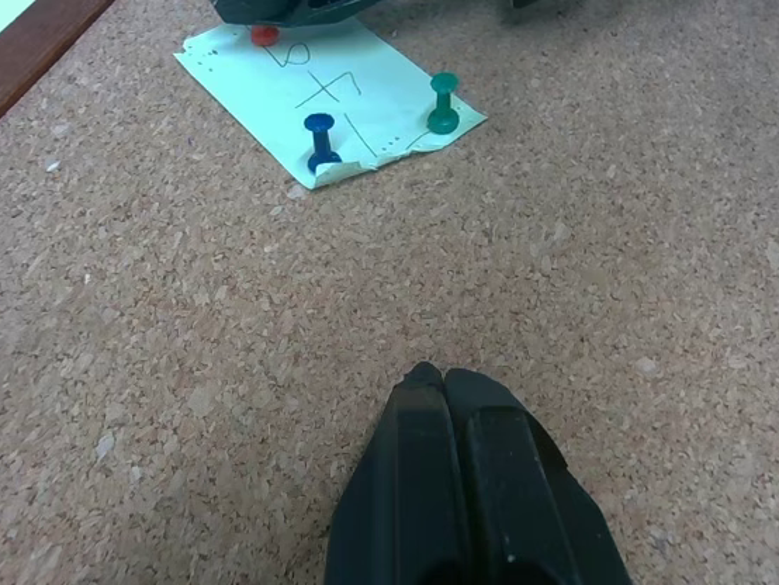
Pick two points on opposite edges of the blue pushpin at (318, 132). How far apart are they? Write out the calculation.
Real size ~ 1.1 cm
Endpoints: (316, 115), (324, 162)
Apparent size = sqrt((324 - 316)**2 + (162 - 115)**2) = 48 px
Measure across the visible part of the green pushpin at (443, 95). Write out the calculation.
Real size ~ 1.4 cm
Endpoints: (443, 72), (443, 134)
Apparent size = 134 - 72 = 62 px
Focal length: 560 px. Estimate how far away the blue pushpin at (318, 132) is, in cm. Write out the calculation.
Distance = focal length * real size / apparent size = 560 * 1.1 / 48 = 12.8 cm
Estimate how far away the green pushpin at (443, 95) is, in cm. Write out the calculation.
Distance = focal length * real size / apparent size = 560 * 1.4 / 62 = 12.6 cm
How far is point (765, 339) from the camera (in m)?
0.115
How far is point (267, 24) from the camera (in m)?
0.153
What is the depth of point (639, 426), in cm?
10.5
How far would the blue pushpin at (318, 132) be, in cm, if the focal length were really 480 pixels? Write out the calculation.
Distance = focal length * real size / apparent size = 480 * 1.1 / 48 = 11.0 cm
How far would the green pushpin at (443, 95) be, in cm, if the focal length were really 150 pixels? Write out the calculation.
Distance = focal length * real size / apparent size = 150 * 1.4 / 62 = 3.4 cm
